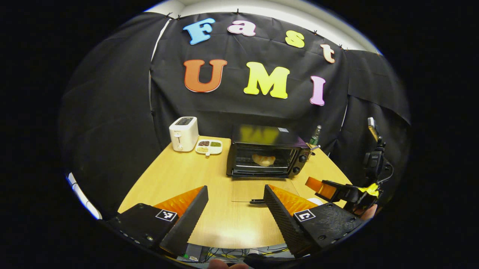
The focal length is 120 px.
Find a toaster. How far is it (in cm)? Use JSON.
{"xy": [183, 133], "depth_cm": 55.0}
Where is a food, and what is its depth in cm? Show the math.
Position in the image: (263, 159)
Edge pixels: (252, 159), (274, 161)
Apparent size = sqrt((274 - 252)**2 + (161 - 159)**2) = 22 px
Physical size ~ 9.1 cm
Distance = focal length * physical size / apparent size = 120 * 9.1 / 22 = 49.6 cm
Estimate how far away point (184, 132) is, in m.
0.55
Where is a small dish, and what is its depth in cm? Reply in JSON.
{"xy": [209, 147], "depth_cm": 66.1}
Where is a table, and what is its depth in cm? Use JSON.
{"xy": [176, 175], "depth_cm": 43.9}
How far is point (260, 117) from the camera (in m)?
0.85
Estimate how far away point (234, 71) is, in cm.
71.4
